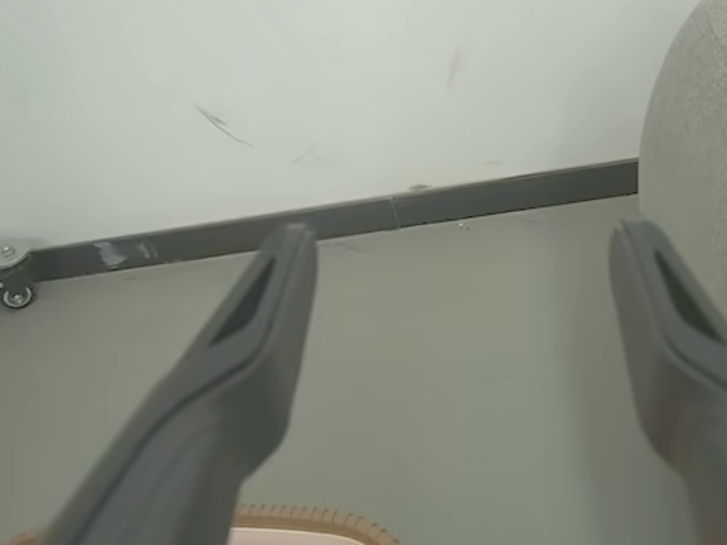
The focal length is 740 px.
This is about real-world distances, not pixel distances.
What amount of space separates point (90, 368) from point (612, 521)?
1.897ft

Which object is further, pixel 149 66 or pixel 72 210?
pixel 72 210

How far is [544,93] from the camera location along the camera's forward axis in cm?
76.1

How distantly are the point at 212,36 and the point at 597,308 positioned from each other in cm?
47.2

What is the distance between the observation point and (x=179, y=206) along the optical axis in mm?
913

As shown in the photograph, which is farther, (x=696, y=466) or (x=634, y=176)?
(x=634, y=176)

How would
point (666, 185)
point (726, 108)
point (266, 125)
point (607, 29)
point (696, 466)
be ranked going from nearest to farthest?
point (696, 466) < point (726, 108) < point (666, 185) < point (607, 29) < point (266, 125)

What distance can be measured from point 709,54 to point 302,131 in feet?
1.65

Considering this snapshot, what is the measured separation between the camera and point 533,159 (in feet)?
2.66

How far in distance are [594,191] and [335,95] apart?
306 mm

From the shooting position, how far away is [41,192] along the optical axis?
92.3cm

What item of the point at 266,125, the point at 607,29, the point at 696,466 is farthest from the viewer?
the point at 266,125

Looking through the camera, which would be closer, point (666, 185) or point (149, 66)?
point (666, 185)

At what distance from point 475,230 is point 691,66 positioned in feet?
1.48

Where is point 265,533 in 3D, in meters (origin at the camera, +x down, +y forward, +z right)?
(0.163, 0.468, -0.060)

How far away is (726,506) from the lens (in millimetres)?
71

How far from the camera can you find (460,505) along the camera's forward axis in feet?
1.98

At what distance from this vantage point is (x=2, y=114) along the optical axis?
2.819ft

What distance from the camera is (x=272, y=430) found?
93 millimetres

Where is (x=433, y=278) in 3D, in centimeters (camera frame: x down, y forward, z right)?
(0.6, 81.2, 7.8)

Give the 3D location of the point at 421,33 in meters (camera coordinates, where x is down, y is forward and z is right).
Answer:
(-0.237, 0.738, 0.059)

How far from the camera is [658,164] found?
44.7 centimetres

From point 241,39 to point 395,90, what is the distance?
16.4 cm
